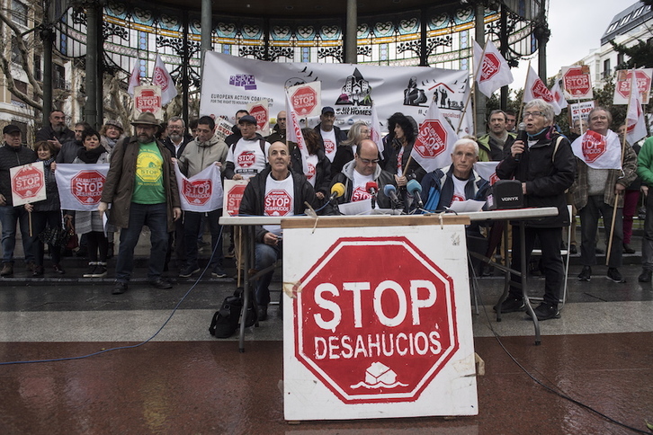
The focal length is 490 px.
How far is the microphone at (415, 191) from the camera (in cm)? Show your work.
Opposite edges: (414, 179), (416, 207)
Physical span across the line of sight ≈ 19.3 cm
Span in the image = √((416 − 414)² + (207 − 179)²) = 28 px
Distance = focal length × physical span ÷ span in the image = 490 × 19.3 ÷ 28 = 337.8 cm
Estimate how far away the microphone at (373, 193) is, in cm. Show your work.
Opposite edges: (373, 181), (373, 208)
Physical span across the line of sight ≈ 19.7 cm
Span in the image = 208 − 181 = 27 px
Distance = focal length × physical span ÷ span in the image = 490 × 19.7 ÷ 27 = 357.5 cm
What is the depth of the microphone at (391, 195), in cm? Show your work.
Opposite edges: (387, 184), (395, 208)
Physical span across the line of sight ≈ 17.6 cm
Span in the image = √((395 − 387)² + (208 − 184)²) = 25 px
Distance = focal length × physical span ÷ span in the image = 490 × 17.6 ÷ 25 = 345.0 cm
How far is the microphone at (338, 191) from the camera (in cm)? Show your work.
Opposite edges: (337, 182), (337, 199)
Physical span across the line of sight ≈ 13.0 cm
Span in the image = 199 − 182 = 17 px
Distance = focal length × physical span ÷ span in the image = 490 × 13.0 ÷ 17 = 374.7 cm
